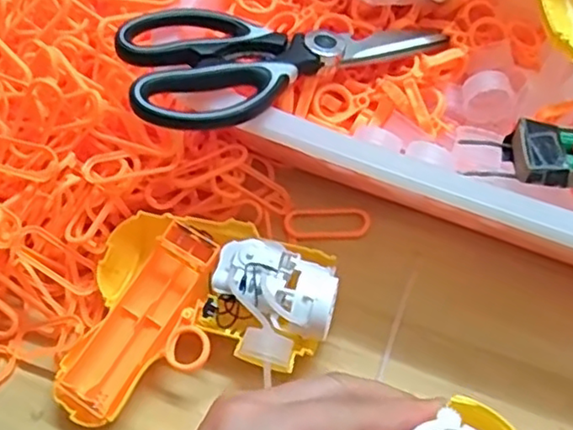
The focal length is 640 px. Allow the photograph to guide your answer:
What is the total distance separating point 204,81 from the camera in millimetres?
328

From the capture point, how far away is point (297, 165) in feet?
1.395

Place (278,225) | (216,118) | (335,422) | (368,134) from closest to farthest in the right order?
(335,422) → (216,118) → (368,134) → (278,225)

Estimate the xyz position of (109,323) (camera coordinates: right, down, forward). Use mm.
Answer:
(-98, 60, 354)

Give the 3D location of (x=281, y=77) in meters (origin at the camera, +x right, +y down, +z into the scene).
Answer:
(-0.003, -0.072, 0.333)

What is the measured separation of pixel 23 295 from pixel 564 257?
12.49 inches

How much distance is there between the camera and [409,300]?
0.374 meters

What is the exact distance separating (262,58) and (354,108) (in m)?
0.063

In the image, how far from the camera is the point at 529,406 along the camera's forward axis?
0.351 metres

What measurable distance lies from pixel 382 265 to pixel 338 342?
0.177ft

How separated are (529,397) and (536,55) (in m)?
0.197

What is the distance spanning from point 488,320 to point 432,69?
14.8 centimetres

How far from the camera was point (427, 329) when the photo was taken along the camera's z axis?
0.369 meters

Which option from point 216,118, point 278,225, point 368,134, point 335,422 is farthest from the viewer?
point 278,225

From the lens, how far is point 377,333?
1.206 feet

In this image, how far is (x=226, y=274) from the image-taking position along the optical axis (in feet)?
1.148

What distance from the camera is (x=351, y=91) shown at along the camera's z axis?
0.370m

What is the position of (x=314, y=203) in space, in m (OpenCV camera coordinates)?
(0.018, -0.008, 0.411)

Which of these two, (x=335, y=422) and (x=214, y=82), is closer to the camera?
(x=335, y=422)

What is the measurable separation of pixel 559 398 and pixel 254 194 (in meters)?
0.208

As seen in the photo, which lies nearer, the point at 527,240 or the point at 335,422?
the point at 335,422

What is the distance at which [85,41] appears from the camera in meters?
0.369

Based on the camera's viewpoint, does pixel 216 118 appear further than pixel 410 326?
No
